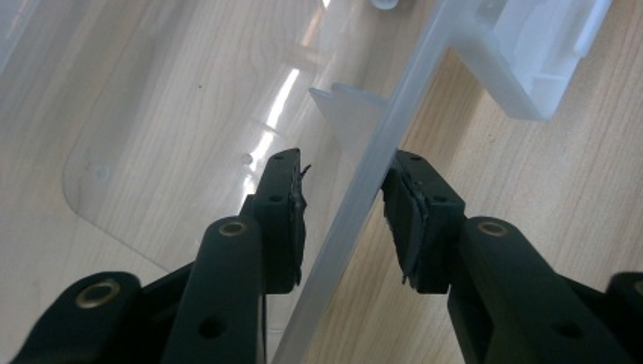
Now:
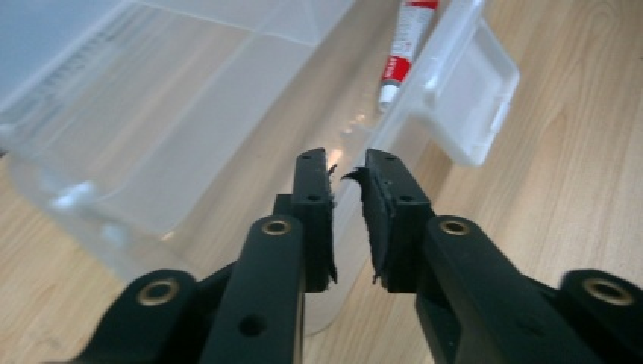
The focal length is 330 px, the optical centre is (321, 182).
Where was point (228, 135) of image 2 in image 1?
[153, 54]
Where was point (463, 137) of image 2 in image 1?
[519, 61]
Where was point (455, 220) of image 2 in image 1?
on the gripper
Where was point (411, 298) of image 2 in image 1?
hidden
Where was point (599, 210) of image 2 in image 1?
out of view
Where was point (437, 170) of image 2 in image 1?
[454, 96]
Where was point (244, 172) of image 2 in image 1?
[185, 110]
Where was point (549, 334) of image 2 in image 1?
on the gripper
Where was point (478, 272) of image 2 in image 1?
on the gripper
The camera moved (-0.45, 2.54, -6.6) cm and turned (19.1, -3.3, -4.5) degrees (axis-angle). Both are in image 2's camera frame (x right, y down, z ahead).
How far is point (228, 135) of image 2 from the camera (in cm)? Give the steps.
Match in image 1: (153, 54)
Lens distortion: small
Without the rotation = (153, 54) rotated by (-19.1, 3.3, 4.5) degrees = (193, 161)
Parallax in x = 193 - 228 = -35 px
Pixels from centre = 193 - 321 = -128 px
Depth = (focal length * move right - pixels from centre * move ahead) / parallax = (330 * (-0.45) - (-128) * (-6.6)) / (-35) = (-148.5 - 844.8) / (-35) = -993.3 / (-35) = 28.4 cm
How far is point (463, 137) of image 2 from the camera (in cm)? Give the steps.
Match in image 1: (519, 61)
Lens distortion: small
Without the rotation = (519, 61) rotated by (-19.1, 3.3, 4.5) degrees = (538, 190)
Parallax in x = 538 - 463 = 75 px
Pixels from centre = 538 - 321 = 217 px
Depth = (focal length * move right - pixels from centre * move ahead) / parallax = (330 * (-0.45) - 217 * (-6.6)) / 75 = (-148.5 - (-1432.2)) / 75 = 1283.7 / 75 = 17.1 cm
